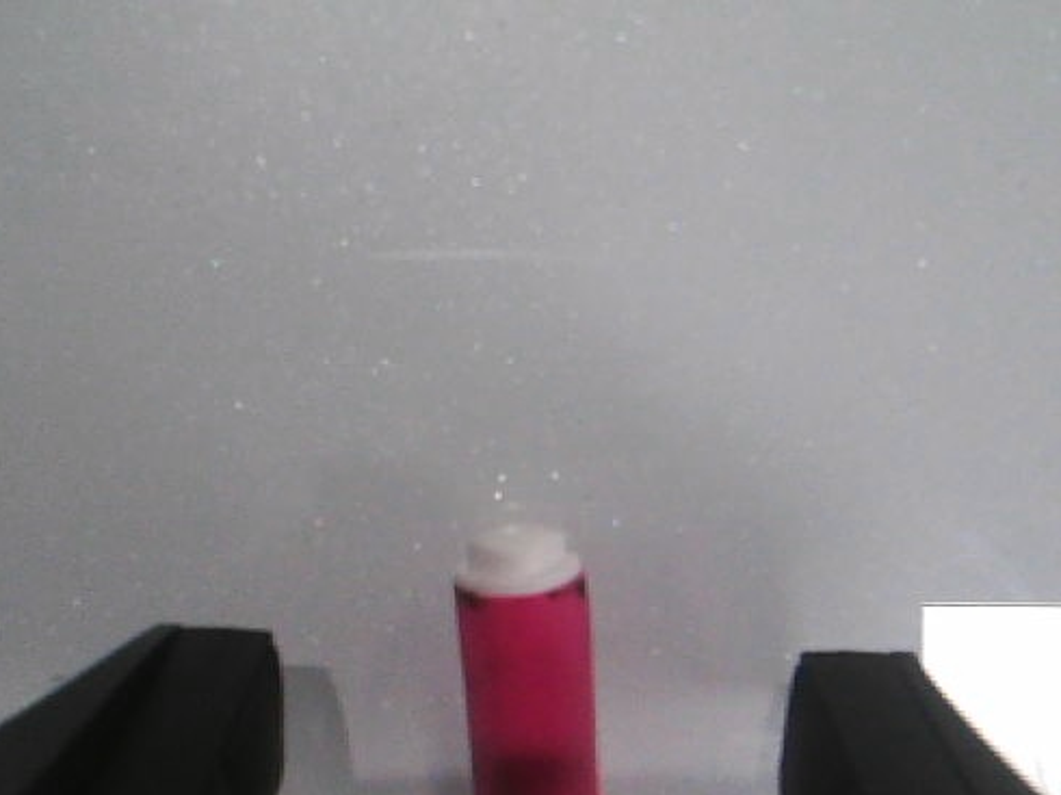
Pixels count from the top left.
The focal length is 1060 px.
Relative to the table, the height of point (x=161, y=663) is 34 mm.
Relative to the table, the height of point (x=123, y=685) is 42 mm.
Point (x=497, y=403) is 0 mm above the table.
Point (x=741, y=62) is 0 mm above the table.
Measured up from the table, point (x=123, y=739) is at 46 mm.
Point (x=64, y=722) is 49 mm above the table.
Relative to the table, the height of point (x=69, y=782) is 55 mm.
